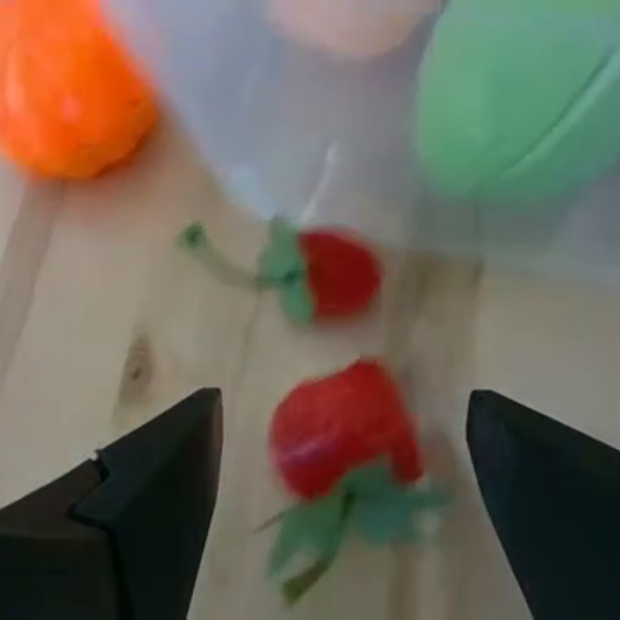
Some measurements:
[request] Hey, quick one: is the loose strawberry at pixel <340, 429> or the smaller red berry at pixel <333, 272> farther from the gripper's fingertips?
[reply] smaller red berry
[request] Should a helper move the orange ball at pixel <54, 86> left or right, as seen here, to put it in line with the gripper?
[reply] right
[request] Suppose the gripper extends 10 cm forward. Do the fingertips end up short of the point level with the orange ball at pixel <54, 86>? (Y/N)
[reply] N.
